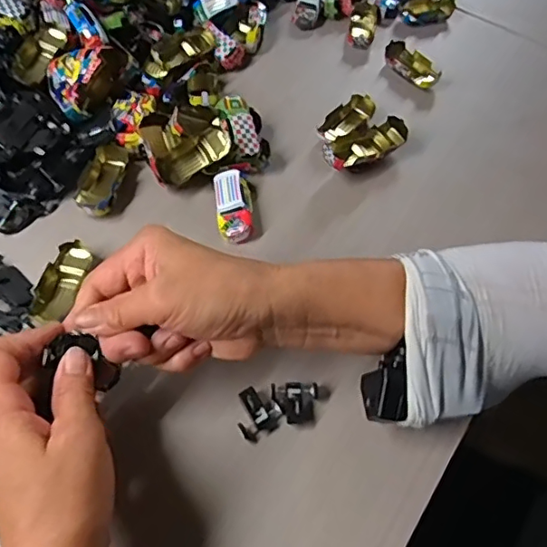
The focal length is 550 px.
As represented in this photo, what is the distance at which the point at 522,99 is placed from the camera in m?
0.513

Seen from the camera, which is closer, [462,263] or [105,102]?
[462,263]

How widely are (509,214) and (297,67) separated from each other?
248mm

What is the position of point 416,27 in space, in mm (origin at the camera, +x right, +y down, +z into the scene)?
(153, -264, 557)

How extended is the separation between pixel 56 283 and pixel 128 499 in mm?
160

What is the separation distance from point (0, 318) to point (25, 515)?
0.176 m

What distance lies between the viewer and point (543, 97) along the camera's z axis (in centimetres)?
51.3

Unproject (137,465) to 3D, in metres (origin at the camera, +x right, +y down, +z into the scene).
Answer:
(-0.083, 0.115, 0.351)

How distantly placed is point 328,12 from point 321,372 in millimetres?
393

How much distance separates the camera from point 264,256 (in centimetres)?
43.0

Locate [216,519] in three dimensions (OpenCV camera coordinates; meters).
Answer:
(-0.033, 0.143, 0.340)

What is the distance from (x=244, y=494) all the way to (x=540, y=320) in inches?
8.09

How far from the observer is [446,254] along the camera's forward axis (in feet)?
1.142

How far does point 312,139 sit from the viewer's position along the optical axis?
473 mm

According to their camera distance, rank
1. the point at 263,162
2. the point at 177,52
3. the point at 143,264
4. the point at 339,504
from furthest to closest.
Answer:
the point at 177,52, the point at 263,162, the point at 339,504, the point at 143,264

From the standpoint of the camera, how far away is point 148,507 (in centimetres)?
33.9

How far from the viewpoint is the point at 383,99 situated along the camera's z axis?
1.685 ft

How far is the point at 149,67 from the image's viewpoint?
0.520m

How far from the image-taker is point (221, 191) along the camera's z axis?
1.421ft

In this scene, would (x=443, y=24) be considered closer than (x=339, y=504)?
No

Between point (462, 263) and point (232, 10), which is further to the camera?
point (232, 10)

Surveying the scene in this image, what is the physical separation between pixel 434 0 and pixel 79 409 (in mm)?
539

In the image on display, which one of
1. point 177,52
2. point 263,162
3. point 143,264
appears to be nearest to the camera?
point 143,264
